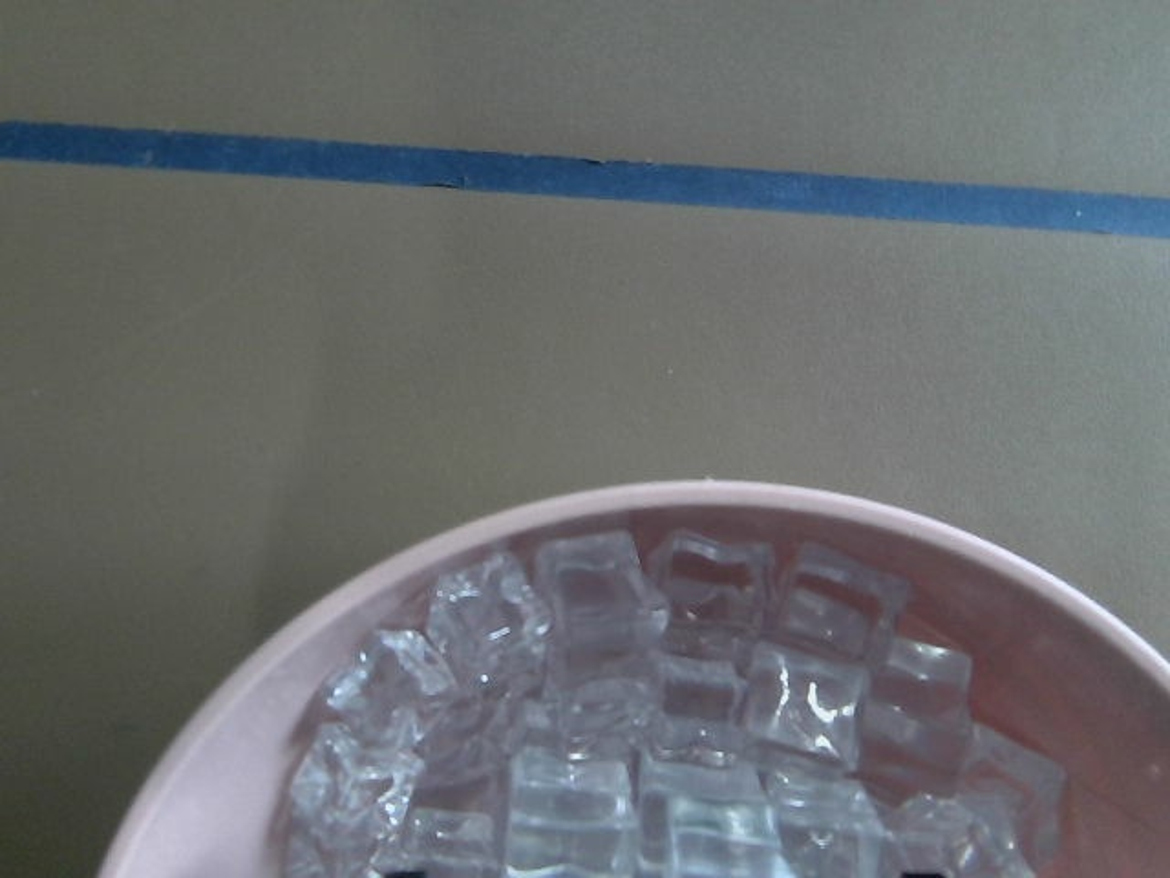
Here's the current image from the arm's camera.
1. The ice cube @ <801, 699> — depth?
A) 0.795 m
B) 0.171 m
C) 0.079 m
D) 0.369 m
B
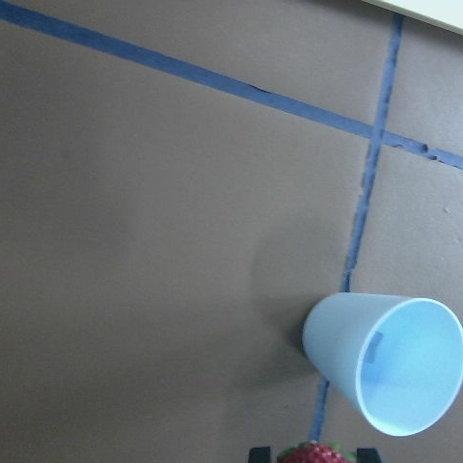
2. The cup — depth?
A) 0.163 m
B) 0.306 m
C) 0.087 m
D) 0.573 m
B
